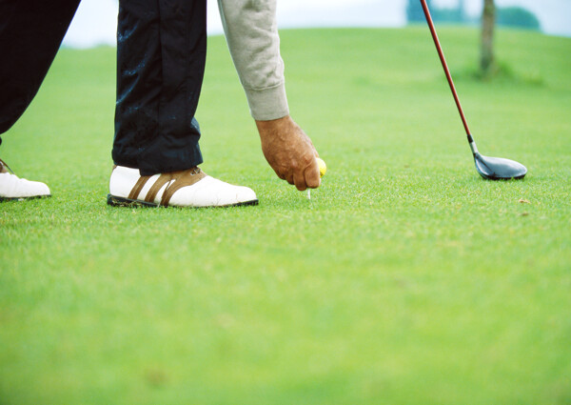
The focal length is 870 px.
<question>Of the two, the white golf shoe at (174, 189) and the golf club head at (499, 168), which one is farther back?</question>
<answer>golf club head</answer>
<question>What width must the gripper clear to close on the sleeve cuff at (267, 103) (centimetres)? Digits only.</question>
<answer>7.4</answer>
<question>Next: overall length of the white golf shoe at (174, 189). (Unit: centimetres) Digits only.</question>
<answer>28.6</answer>
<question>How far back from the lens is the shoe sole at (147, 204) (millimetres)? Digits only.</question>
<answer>1746</answer>
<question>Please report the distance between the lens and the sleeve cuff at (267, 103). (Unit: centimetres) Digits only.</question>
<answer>165.3</answer>
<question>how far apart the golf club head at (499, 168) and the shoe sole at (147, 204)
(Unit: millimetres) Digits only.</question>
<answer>804</answer>
